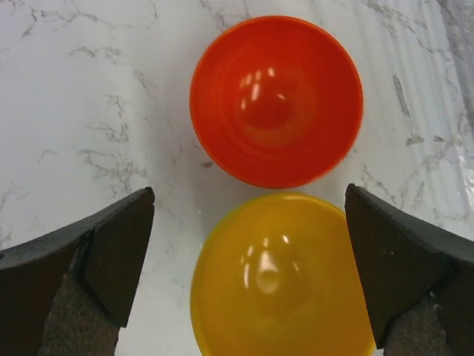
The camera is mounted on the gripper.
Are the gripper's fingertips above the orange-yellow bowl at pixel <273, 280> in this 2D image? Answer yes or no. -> Yes
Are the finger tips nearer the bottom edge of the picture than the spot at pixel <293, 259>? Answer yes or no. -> No
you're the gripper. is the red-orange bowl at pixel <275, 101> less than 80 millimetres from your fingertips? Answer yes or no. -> No
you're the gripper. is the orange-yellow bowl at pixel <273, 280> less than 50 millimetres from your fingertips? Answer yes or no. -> No
